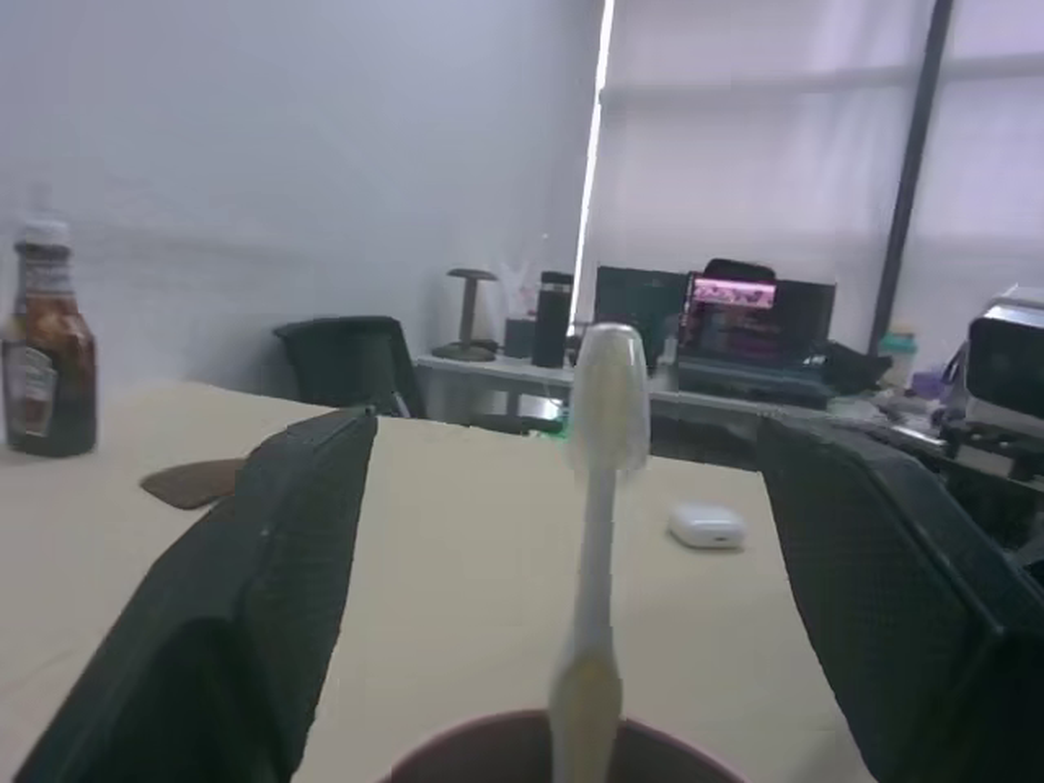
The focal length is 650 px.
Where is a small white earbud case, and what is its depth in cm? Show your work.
Position in the image: (705, 524)
Endpoints: (667, 524), (744, 530)
Apparent span = √((744 − 667)² + (530 − 524)²) = 77 px
Real span ≈ 5.9 cm
Depth = focal length × real span / apparent span = 650 × 5.9 / 77 = 49.8 cm
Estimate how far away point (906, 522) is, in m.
0.07
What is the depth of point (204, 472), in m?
0.56
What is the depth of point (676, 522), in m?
0.52
